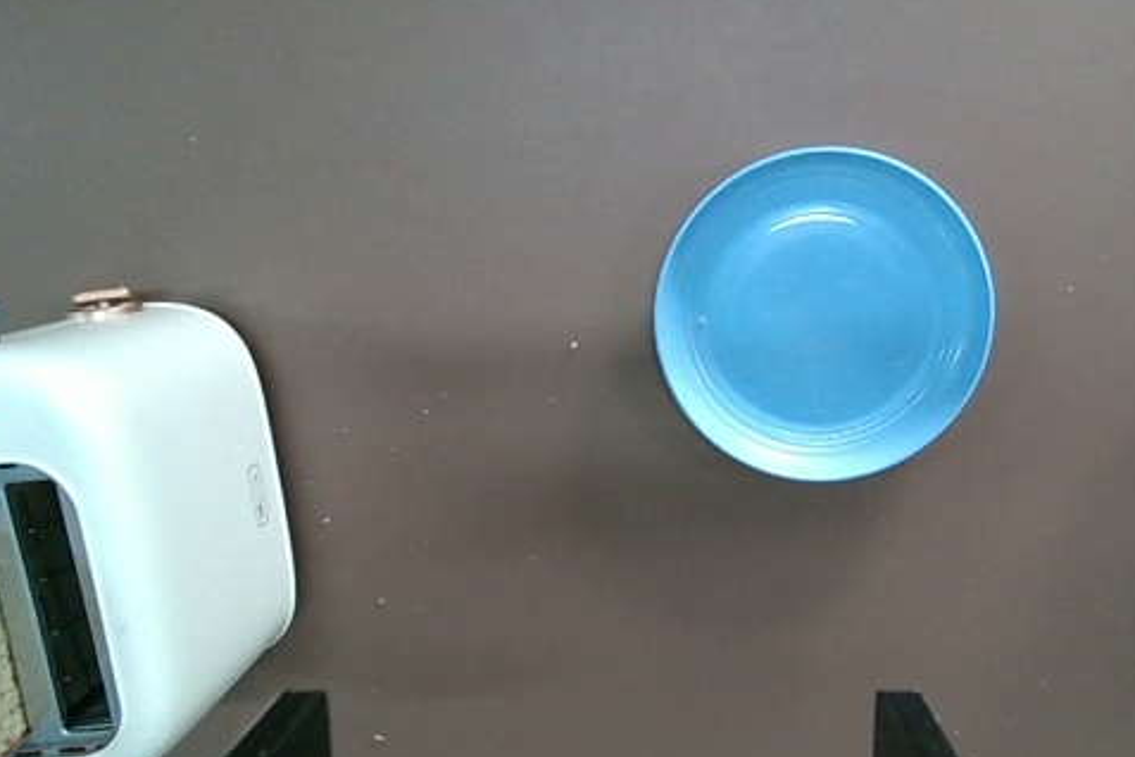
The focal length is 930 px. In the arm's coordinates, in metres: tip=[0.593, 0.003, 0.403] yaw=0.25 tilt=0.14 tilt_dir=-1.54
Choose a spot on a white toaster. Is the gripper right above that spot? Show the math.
White toaster: pixel (134, 496)
Spot straight below the gripper: (666, 318)
Error right in the picture ≈ -0.250 m
Error up in the picture ≈ -0.056 m
Picture right, in the arm's axes = (cos(yaw), sin(yaw)) = (cos(0.25), sin(0.25)) = (0.969, 0.247)
Picture up, in the arm's axes = (-sin(yaw), cos(yaw)) = (-0.247, 0.969)
Move = error right · picture right + error up · picture up = -0.250 · (0.969, 0.247) + (-0.056) · (-0.247, 0.969) = (-0.228, -0.116) m
Goal = tip + move = (0.593, 0.003) + (-0.228, -0.116) = (0.365, -0.113) m
Length of the move = √((-0.228)² + (-0.116)²) = 0.256 m
Lined up (within 0.02 m)? 0.256 ≥ 0.02, so no
